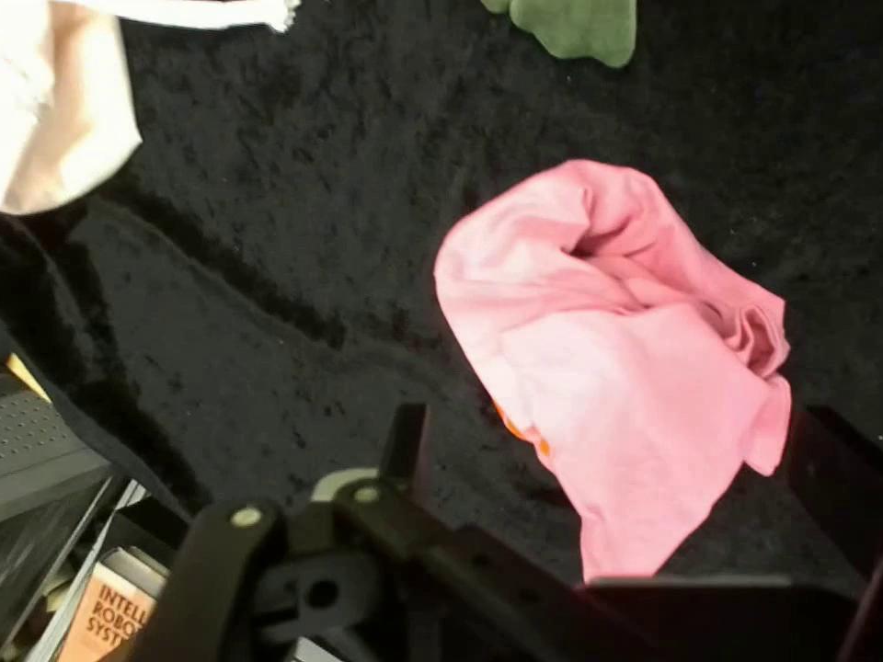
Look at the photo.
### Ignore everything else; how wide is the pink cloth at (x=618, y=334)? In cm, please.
13.5cm

